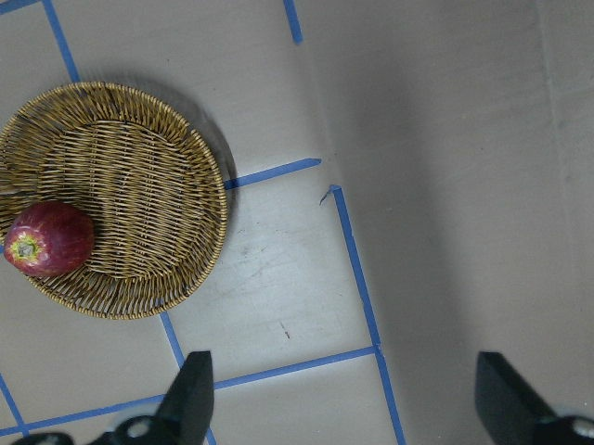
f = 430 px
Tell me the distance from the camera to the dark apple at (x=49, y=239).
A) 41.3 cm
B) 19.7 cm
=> A
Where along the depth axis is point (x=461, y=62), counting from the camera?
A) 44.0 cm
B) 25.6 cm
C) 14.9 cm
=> A
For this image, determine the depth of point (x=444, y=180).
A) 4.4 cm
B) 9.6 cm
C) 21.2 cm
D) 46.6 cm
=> D
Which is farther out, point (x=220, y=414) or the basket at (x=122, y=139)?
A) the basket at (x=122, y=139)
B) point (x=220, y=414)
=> B
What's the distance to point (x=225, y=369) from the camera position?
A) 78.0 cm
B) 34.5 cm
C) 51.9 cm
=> C
